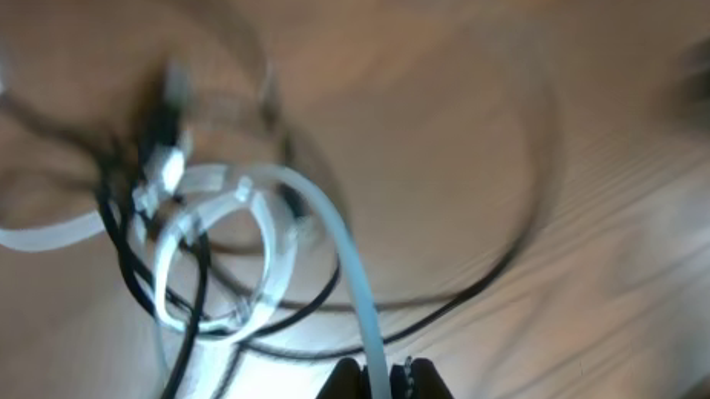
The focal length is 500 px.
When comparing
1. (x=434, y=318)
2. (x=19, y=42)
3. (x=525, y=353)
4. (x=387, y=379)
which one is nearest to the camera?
(x=387, y=379)

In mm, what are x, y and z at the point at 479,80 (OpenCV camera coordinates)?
(78, -74, 308)

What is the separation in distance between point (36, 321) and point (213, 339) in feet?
0.27

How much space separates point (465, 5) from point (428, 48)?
3.7cm

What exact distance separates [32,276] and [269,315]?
11.3 cm

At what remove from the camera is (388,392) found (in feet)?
0.28

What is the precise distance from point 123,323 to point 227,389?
6.5 centimetres

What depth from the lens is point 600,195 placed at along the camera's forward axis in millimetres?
350

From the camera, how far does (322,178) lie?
0.28 meters

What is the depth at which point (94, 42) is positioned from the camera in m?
0.24

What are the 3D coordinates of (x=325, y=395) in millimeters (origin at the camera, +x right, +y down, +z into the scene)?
(-4, 30, 77)

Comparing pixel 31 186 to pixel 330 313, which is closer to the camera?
pixel 31 186

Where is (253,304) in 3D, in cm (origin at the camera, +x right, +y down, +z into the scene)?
(-5.5, 5.7, 27.4)

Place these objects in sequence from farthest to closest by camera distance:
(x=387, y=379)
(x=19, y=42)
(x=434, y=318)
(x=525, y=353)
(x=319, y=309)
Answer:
(x=525, y=353)
(x=434, y=318)
(x=319, y=309)
(x=19, y=42)
(x=387, y=379)

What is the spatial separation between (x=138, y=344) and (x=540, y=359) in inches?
10.23

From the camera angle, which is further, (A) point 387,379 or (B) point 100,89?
(B) point 100,89

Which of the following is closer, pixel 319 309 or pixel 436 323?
pixel 319 309

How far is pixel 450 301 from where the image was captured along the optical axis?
1.033 ft

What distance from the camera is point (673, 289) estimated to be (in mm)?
385

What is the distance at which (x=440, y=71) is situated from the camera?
29.9 centimetres

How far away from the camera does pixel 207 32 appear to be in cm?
25.5

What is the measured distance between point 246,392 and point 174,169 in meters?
0.13

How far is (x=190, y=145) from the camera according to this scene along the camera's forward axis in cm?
25.6
